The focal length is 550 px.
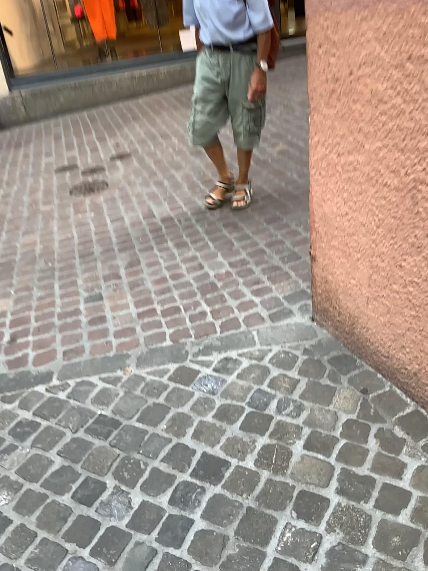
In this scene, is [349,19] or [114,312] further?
[114,312]

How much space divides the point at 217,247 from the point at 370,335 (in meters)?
1.29

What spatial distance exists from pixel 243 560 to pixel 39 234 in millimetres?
2822

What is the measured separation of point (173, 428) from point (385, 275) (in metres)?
0.84

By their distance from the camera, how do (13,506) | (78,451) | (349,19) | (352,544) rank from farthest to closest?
(78,451), (13,506), (349,19), (352,544)

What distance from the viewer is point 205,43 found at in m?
2.90

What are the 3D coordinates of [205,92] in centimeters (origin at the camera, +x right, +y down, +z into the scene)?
(-5, -106, 304)

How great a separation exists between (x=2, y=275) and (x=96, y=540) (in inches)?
80.0

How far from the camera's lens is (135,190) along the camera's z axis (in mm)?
4190

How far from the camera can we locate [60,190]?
462 centimetres

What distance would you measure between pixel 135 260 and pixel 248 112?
1.02m

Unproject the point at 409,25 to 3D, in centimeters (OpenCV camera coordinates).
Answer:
(46, -62, 132)

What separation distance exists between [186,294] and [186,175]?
1923mm

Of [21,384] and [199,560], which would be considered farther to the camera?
[21,384]

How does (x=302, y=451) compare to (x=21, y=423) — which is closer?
(x=302, y=451)

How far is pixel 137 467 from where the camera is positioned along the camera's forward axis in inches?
67.3

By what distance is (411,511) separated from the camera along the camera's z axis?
4.72 ft

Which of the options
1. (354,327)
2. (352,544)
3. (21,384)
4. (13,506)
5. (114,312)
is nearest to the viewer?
(352,544)

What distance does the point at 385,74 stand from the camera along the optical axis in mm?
1434

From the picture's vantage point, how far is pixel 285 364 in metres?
2.02

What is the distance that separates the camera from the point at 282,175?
12.5 ft

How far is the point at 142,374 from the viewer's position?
2102mm

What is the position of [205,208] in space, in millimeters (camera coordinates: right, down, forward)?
(-59, -492, 3547)
